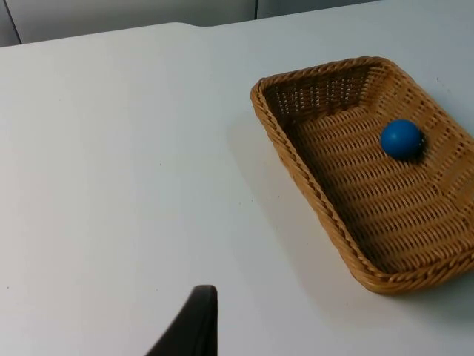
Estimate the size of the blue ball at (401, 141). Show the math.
True span ≈ 4.4 cm
Edge pixels: (401, 119), (401, 159)
Span in pixels = 159 - 119 = 40 px
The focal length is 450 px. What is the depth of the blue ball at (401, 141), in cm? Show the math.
Depth = focal length * true span / span in pixels = 450 * 4.4 / 40 = 49.5 cm
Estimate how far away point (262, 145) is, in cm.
55.7
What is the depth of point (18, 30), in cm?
73.3
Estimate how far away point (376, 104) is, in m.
0.580
